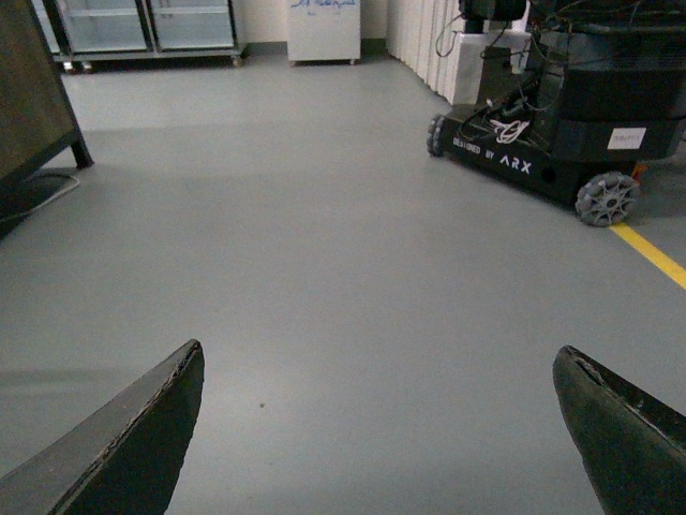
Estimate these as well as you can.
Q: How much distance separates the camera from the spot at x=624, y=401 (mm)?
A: 78 mm
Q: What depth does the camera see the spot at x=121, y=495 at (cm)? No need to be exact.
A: 7 cm
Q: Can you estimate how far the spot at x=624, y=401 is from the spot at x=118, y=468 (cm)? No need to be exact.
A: 9 cm
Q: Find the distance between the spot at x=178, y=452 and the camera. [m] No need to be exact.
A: 0.09 m
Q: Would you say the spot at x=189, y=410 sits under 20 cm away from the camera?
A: yes
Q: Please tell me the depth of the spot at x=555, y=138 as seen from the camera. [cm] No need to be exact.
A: 111 cm
